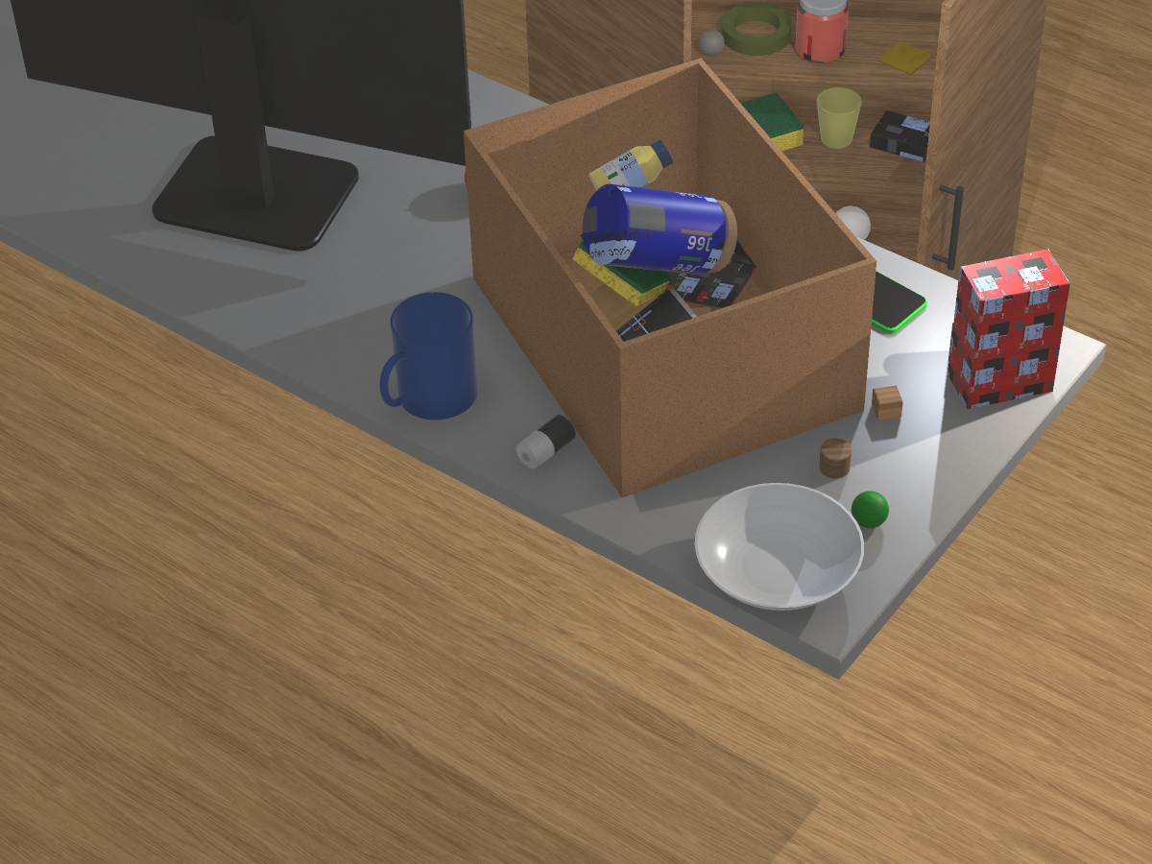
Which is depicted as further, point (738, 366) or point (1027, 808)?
point (1027, 808)

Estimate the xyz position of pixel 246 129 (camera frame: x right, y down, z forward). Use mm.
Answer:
(-391, -359, 2918)

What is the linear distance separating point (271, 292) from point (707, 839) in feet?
3.252

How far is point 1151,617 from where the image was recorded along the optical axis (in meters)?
3.591

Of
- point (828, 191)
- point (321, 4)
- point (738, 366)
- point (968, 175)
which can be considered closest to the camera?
point (738, 366)

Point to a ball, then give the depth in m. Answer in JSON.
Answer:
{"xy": [870, 509], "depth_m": 2.588}

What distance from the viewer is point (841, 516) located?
258.3 cm

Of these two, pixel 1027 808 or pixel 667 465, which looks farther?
pixel 1027 808

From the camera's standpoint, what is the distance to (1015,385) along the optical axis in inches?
107.56

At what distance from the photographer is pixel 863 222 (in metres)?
4.129

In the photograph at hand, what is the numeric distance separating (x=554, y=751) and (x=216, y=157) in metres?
0.967

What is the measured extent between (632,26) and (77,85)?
36.36 inches

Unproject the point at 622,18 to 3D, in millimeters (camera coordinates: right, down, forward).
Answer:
(68, -605, 3602)

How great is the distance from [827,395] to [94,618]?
4.586ft

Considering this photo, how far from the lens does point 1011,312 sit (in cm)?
264.9

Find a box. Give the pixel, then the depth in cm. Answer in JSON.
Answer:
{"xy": [1007, 328], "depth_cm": 266.5}

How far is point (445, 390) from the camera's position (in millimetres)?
2717

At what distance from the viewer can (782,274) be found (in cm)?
281.0

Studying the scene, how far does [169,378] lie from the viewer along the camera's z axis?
399.6 cm
